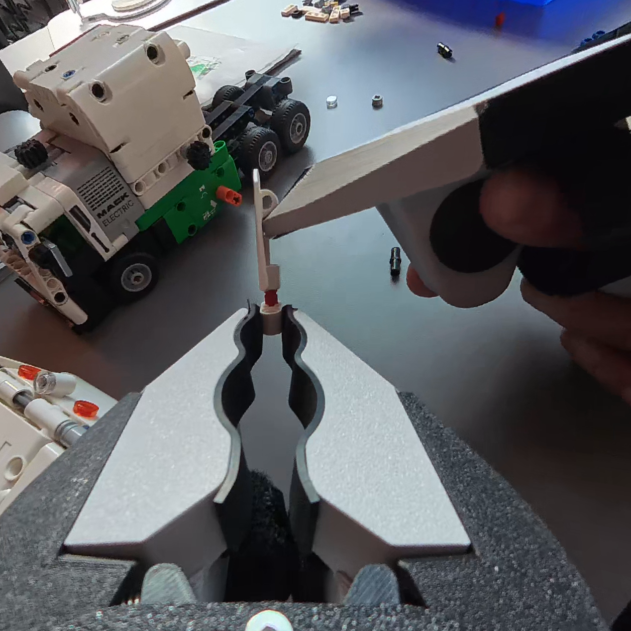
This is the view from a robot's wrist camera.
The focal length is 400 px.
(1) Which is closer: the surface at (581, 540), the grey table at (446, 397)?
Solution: The nearer one is the surface at (581, 540).
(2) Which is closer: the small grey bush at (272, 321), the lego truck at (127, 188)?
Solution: The nearer one is the small grey bush.
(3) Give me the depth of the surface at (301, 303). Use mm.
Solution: Approximately 215 mm.
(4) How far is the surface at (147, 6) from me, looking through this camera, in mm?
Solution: Around 487 mm.
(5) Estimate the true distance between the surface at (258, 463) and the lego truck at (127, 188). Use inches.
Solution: approx 5.7 in
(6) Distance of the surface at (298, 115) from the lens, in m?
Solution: Depth: 0.280 m.
